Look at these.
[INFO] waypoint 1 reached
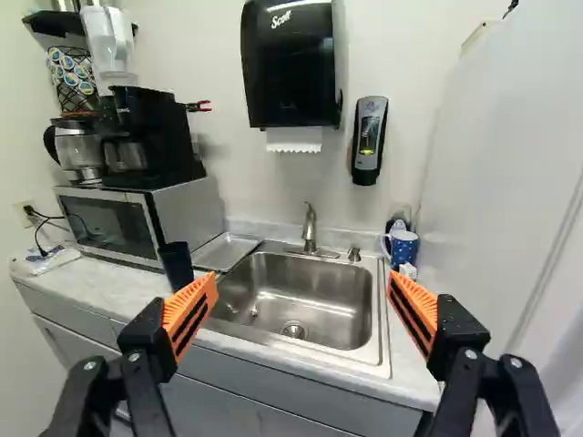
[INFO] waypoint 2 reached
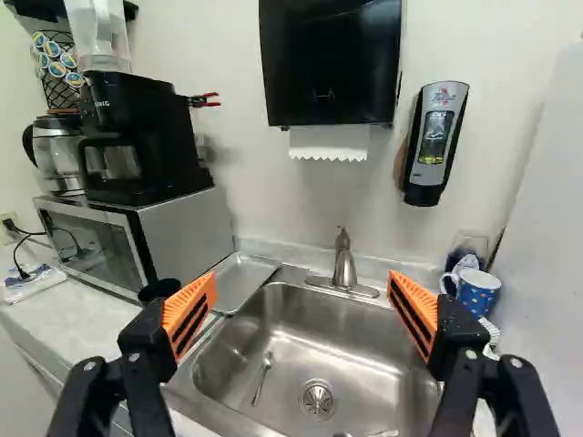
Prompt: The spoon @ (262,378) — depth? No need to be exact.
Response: about 667 mm

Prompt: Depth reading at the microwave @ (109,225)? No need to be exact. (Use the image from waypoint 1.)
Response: about 794 mm

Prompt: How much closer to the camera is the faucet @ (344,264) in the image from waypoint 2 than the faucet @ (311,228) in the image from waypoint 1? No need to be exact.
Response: 202 mm

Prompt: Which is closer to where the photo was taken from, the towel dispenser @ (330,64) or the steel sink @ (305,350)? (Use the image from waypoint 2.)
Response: the towel dispenser

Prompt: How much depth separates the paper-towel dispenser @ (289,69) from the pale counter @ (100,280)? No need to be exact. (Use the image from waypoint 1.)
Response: about 169 mm

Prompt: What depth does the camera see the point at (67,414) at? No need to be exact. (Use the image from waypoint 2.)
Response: about 78 mm

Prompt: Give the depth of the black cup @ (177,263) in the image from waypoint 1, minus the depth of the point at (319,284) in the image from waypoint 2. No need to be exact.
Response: -110 mm

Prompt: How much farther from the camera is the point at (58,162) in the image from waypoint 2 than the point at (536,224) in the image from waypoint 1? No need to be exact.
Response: 424 mm

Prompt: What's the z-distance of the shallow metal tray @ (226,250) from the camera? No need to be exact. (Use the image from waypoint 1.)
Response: about 987 mm

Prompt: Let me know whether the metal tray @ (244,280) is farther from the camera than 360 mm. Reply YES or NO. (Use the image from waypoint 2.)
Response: YES

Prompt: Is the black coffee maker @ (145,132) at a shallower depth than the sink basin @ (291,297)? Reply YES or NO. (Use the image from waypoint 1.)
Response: YES

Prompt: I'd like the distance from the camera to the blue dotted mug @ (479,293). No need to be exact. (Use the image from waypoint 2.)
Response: about 526 mm

